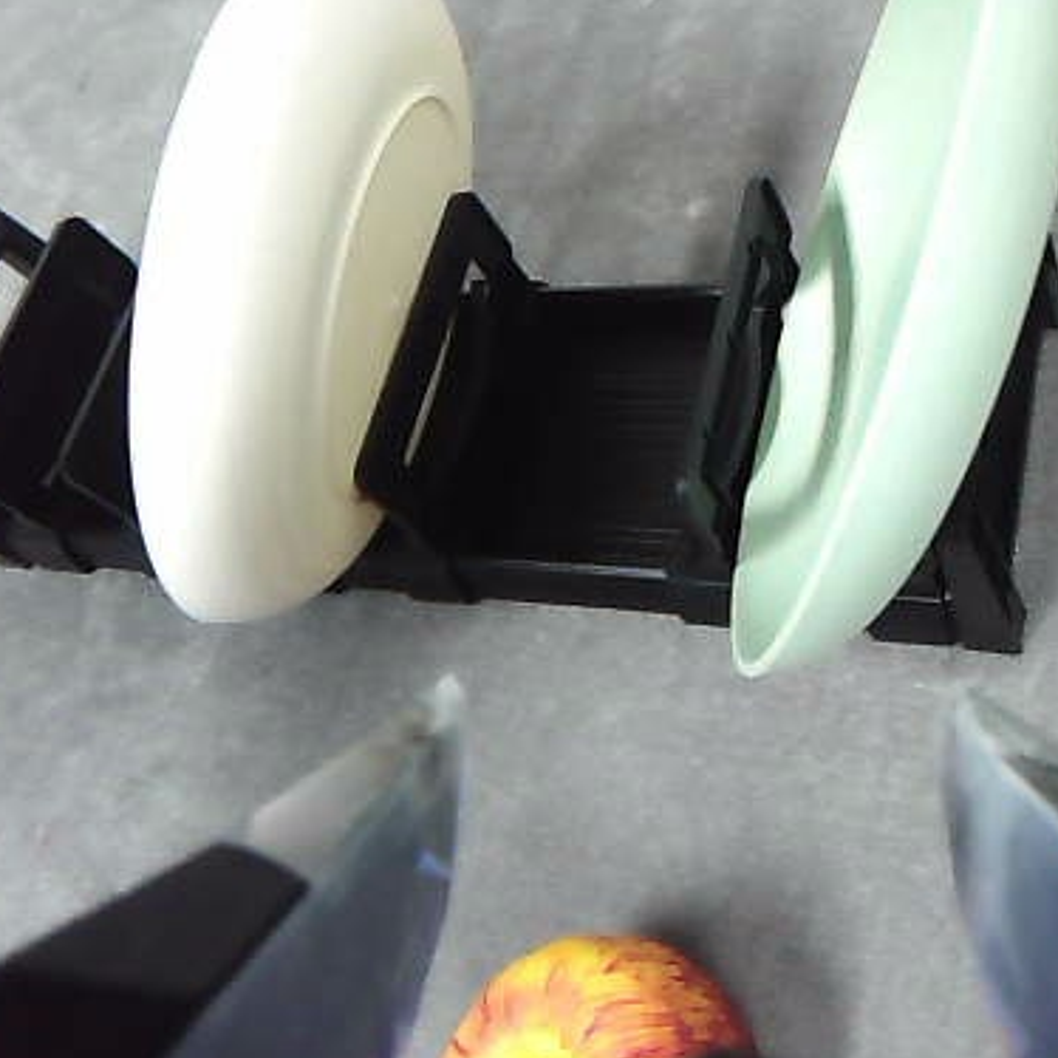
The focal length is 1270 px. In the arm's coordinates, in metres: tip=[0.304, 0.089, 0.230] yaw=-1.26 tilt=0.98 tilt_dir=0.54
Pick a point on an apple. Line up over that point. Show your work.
Apple: at (586, 1050)
Where the gripper would land: (984, 1054)
Offset right in the picture ≈ -0.078 m
Offset up in the picture ≈ -0.005 m
Picture right, in the arm's axes = (cos(yaw), sin(yaw)) = (cos(-1.26), sin(-1.26)) = (0.306, -0.952)
Picture up, in the arm's axes = (-sin(yaw), cos(yaw)) = (0.952, 0.306)
Move = offset right × picture right + offset up × picture up = -0.078 × (0.306, -0.952) + (-0.005) × (0.952, 0.306) = (-0.029, 0.073) m
Target = tip + move = (0.304, 0.089) + (-0.029, 0.073) = (0.275, 0.162) m
Length of the move = √((-0.029)² + 0.073²) = 0.079 m
Lined up before the move (within 0.02 m)? 0.079 ≥ 0.02, so no
